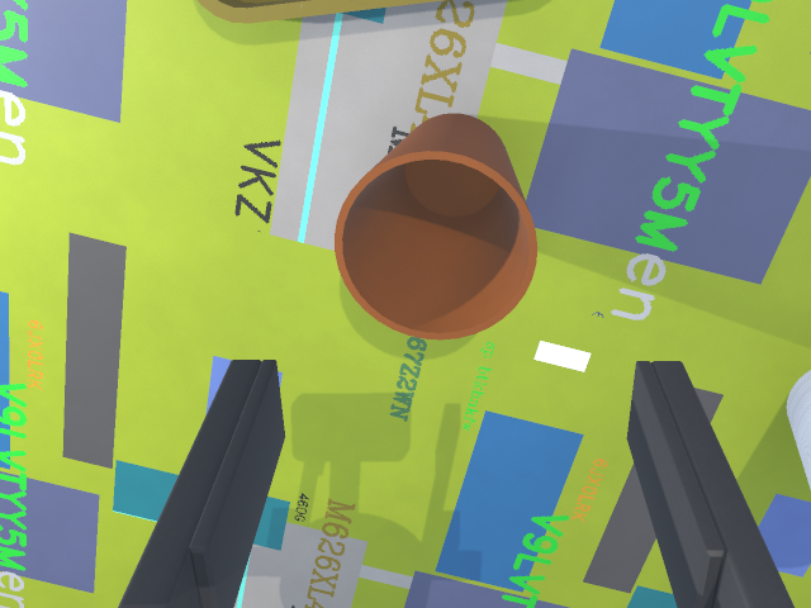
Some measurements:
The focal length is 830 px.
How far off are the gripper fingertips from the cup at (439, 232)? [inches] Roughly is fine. 10
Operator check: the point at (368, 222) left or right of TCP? left
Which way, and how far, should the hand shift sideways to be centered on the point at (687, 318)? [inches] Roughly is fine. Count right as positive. +5
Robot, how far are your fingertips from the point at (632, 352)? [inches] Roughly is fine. 12
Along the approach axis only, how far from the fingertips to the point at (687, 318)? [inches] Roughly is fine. 10
